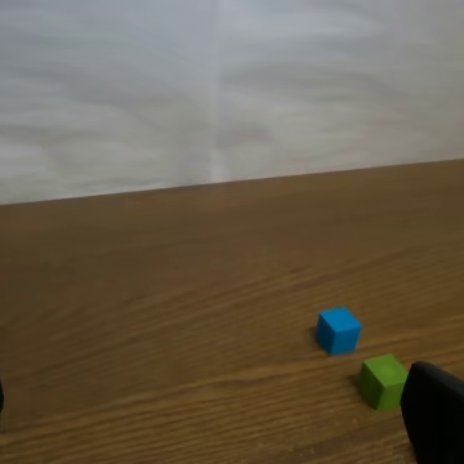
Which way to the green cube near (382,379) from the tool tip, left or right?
right
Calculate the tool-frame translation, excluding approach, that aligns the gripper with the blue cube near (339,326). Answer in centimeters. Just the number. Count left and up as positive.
(-11, -15)
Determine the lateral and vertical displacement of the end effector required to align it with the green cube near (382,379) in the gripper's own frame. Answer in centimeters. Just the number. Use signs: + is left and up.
(-13, -16)
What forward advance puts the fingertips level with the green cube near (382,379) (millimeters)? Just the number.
165
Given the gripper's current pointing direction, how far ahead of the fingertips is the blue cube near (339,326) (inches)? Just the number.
8
